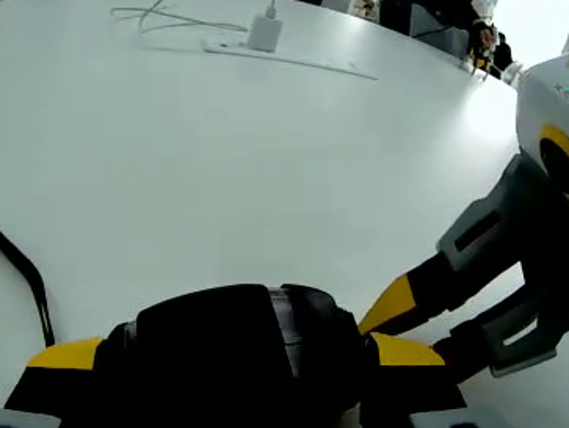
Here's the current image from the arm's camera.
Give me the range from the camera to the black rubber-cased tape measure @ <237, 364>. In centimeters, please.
Approximately 7.5 centimeters.
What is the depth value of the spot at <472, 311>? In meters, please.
Approximately 0.233 meters.
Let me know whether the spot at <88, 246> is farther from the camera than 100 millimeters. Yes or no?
Yes.
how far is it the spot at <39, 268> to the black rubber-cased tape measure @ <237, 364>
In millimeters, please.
Roughly 146 millimeters.
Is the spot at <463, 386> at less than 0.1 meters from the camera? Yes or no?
No.
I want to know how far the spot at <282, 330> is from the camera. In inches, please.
It's 3.3 inches away.
